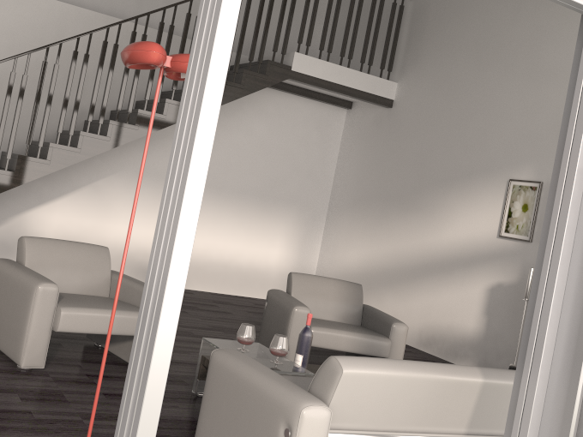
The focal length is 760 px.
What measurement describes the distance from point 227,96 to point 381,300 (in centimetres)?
298

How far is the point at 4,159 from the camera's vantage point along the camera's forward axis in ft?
25.8

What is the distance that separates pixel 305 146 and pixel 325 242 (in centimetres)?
131

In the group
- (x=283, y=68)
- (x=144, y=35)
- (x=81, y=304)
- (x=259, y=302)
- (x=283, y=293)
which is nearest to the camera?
(x=81, y=304)

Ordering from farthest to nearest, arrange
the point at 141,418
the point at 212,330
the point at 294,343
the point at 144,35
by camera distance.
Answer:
the point at 144,35 → the point at 212,330 → the point at 294,343 → the point at 141,418

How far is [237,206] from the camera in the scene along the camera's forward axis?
9599mm

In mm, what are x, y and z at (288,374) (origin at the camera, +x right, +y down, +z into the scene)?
(-19, 859, 4238)

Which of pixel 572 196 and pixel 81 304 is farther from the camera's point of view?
pixel 81 304

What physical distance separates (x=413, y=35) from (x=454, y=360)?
392 cm

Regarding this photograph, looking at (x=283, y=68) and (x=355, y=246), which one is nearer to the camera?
(x=283, y=68)

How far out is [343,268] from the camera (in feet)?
32.1

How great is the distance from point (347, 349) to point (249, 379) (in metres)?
2.60

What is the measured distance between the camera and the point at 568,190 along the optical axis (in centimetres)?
287

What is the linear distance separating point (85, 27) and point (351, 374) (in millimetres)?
6614

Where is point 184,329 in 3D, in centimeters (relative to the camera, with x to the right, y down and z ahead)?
(-95, 98, 673)

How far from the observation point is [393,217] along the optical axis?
9.08 m

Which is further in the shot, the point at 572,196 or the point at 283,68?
the point at 283,68

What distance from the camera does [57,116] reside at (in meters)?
8.35

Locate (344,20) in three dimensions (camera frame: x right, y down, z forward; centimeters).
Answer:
(75, -280, 1068)

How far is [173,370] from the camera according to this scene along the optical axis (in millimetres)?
5178

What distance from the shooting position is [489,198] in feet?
25.6

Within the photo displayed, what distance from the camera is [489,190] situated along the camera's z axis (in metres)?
7.83

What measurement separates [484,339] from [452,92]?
2755 mm
